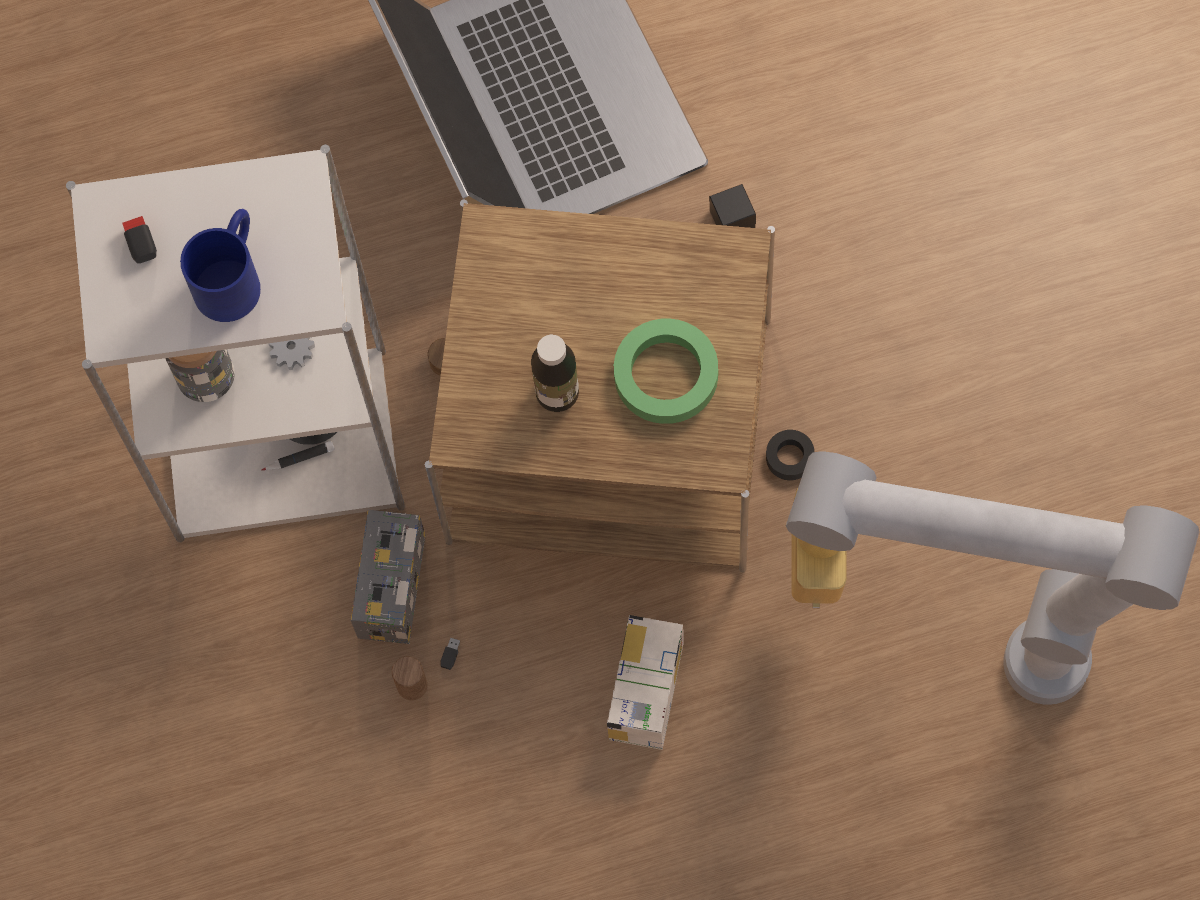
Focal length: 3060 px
The distance between the lens and the box at pixel [388, 576] is 349cm.
From the lens, the mug at pixel [222, 271] is about 308cm away.
The spot at pixel [105, 659] has a depth from the camera of 355cm.
The actual distance between the mug at pixel [222, 271] and the box at pixel [388, 576] is close to 54cm.
